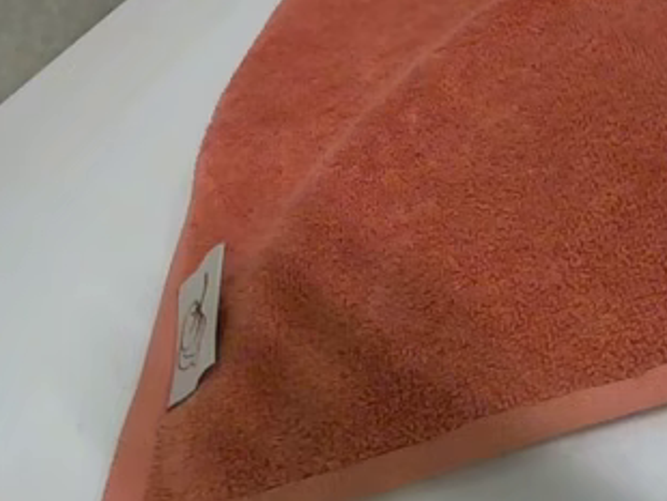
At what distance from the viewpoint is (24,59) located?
62.8 cm

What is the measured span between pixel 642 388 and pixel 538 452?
0.029 metres

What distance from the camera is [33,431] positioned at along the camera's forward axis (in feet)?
1.101

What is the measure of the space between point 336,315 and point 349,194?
52 millimetres

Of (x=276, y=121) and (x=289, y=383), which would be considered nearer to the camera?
(x=289, y=383)

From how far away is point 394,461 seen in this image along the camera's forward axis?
0.760ft

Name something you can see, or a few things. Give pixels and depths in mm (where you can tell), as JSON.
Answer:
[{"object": "small white label", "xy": [192, 321]}, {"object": "towel", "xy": [532, 216], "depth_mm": 262}]

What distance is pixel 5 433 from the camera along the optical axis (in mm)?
342

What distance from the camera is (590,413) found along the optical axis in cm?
21.3

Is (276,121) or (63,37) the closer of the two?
(276,121)

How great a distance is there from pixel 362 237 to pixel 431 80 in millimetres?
78

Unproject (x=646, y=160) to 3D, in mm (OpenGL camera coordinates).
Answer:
(95, 28, -255)

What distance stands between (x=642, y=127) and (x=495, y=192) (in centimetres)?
5.0

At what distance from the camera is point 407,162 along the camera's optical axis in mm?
305

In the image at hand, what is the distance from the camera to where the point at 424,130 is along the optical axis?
0.313 metres

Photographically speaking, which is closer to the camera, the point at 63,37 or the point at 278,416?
the point at 278,416

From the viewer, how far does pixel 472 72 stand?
32.2cm

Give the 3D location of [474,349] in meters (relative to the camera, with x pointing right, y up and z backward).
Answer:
(0.039, -0.027, -0.240)
